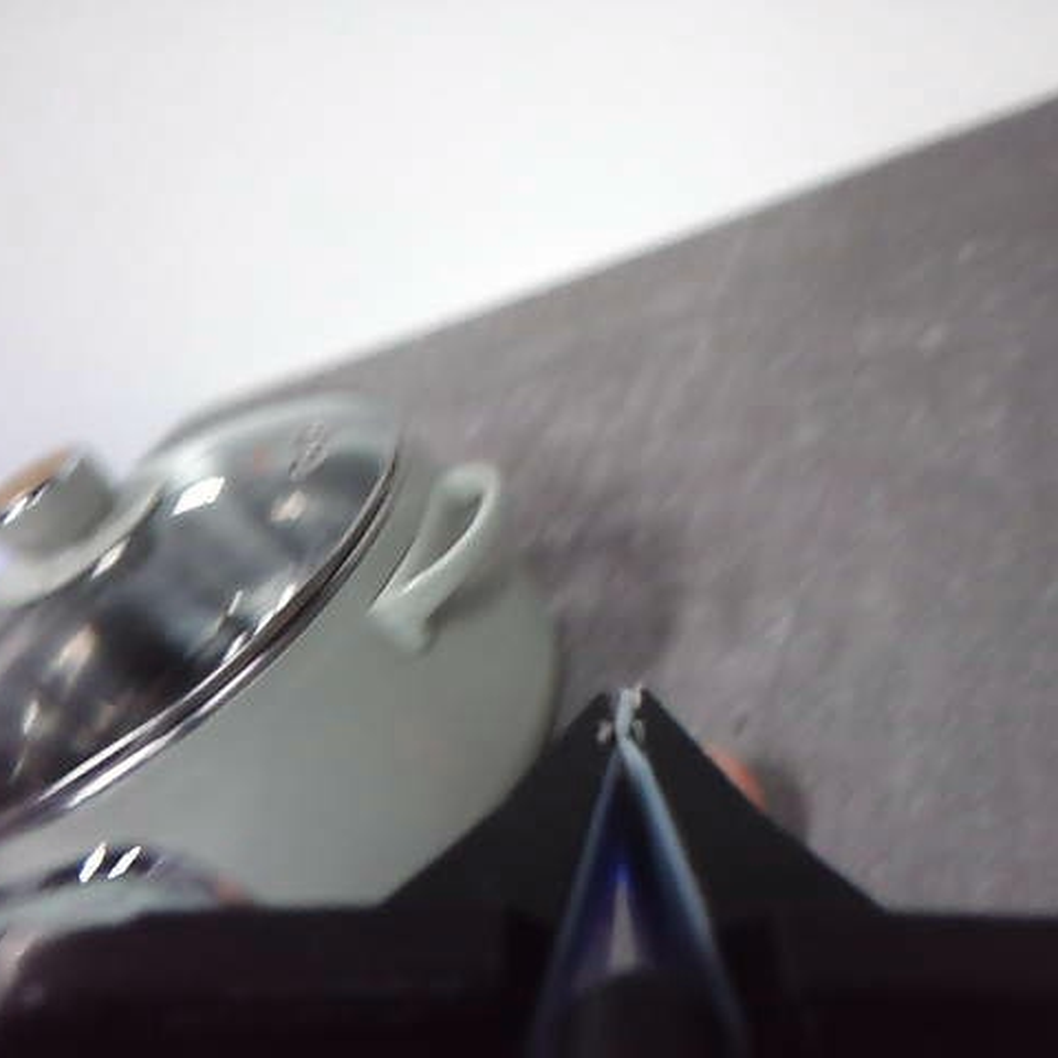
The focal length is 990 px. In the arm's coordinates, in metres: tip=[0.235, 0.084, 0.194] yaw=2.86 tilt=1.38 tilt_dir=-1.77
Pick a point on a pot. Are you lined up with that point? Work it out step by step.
Pot: at (386, 728)
Where the gripper would land, going straight down: below the picture
Offset right in the picture ≈ -0.128 m
Offset up in the picture ≈ 0.140 m
Picture right, in the arm's axes = (cos(yaw), sin(yaw)) = (cos(2.86), sin(2.86)) = (-0.961, 0.278)
Picture up, in the arm's axes = (-sin(yaw), cos(yaw)) = (-0.278, -0.961)
Move = offset right × picture right + offset up × picture up = -0.128 × (-0.961, 0.278) + 0.140 × (-0.278, -0.961) = (0.084, -0.170) m
Target = tip + move = (0.235, 0.084) + (0.084, -0.170) = (0.319, -0.086) m
Length of the move = √(0.084² + (-0.170)²) = 0.190 m
Lined up (within 0.02 m)? 0.190 ≥ 0.02, so no
